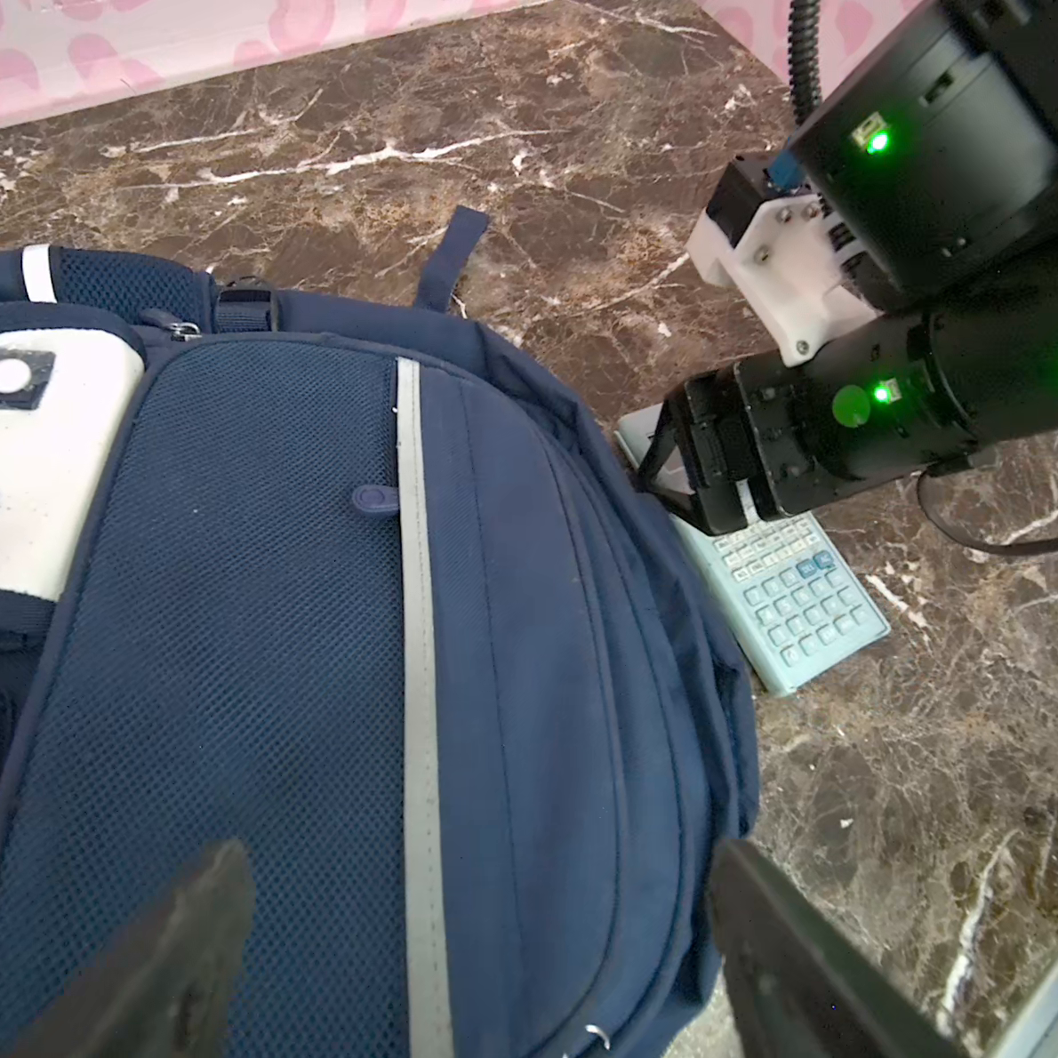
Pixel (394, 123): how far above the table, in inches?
0.0 inches.

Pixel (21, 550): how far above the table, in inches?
4.1 inches.

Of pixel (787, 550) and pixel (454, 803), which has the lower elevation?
Pixel (787, 550).

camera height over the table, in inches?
11.5 inches.

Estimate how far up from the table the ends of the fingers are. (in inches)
7.3 inches.

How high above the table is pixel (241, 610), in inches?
4.3 inches.

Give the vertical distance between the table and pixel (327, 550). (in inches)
4.0 inches.

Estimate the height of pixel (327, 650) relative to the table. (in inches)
4.3 inches.

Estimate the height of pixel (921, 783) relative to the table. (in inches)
0.0 inches.

